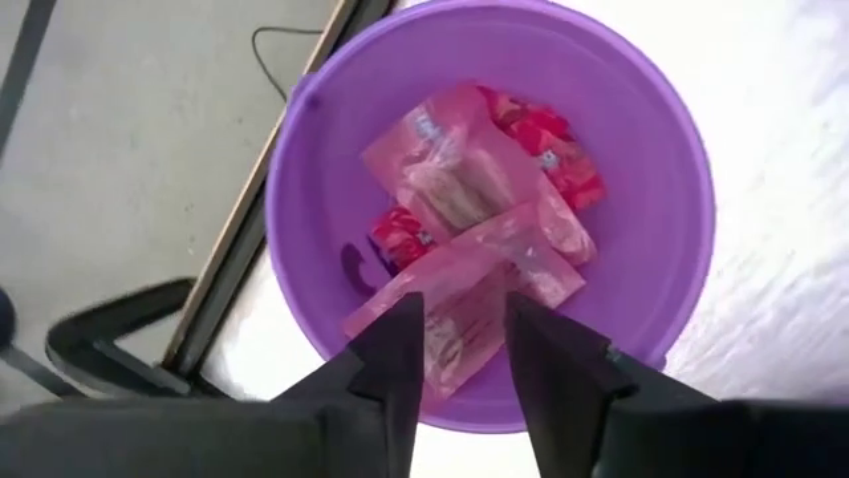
### gripper axis vs the pink packet located at <458, 173>: inside 0.8 centimeters? Write 1 for yes and 0 for no.
0

### gripper axis vs the wider purple bucket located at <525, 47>: inside 4 centimeters? Write 1 for yes and 0 for no.
0

### Forward distance along the gripper's axis, fingertips to the wider purple bucket?
6.7 centimeters

### After a 4.7 centimeters push forward along its pointing axis, is the end effector still shy of the pink packet located at <458, 173>? Write 1 for yes and 0 for no.
1

